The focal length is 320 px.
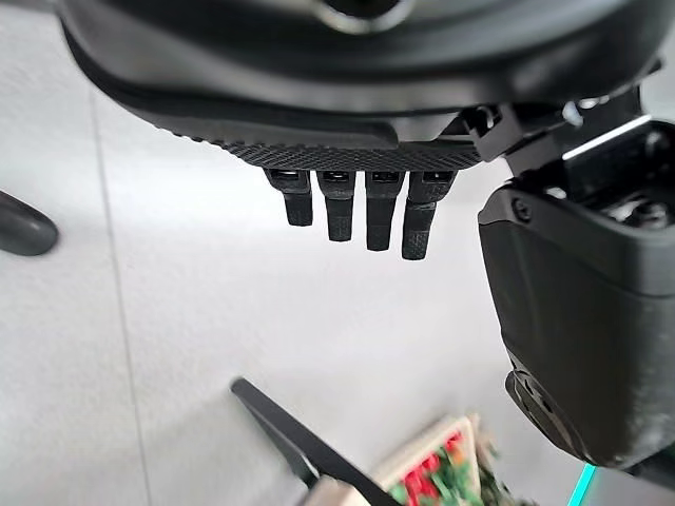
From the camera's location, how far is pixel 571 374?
73 mm

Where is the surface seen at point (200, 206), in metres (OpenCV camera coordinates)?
(-0.271, -0.102, 0.568)

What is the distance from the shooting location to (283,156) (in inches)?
3.45

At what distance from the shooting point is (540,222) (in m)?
0.063

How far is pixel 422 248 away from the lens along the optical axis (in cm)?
17.7

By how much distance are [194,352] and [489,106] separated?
0.636m

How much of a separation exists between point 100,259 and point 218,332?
0.224m

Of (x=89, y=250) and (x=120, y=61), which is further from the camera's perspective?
(x=89, y=250)

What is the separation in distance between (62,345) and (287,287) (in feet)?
1.220

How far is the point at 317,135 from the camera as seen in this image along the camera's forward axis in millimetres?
60

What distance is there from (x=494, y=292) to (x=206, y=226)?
0.580 metres

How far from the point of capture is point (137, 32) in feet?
0.141

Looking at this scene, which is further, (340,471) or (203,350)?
(203,350)

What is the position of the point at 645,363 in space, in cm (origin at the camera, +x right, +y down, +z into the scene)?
(5.4, 1.8, 5.8)

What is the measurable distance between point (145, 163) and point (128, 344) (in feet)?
0.952

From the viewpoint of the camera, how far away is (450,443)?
988mm

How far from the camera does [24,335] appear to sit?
42.9cm

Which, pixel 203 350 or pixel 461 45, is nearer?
pixel 461 45

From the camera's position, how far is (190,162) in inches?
21.68

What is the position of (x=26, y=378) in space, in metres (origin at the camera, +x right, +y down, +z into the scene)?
(-0.451, 0.161, 0.432)

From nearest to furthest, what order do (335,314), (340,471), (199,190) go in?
(340,471) → (199,190) → (335,314)

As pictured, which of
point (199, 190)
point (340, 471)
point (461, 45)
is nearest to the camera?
point (461, 45)

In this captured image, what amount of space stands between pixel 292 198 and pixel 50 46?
51.6 centimetres
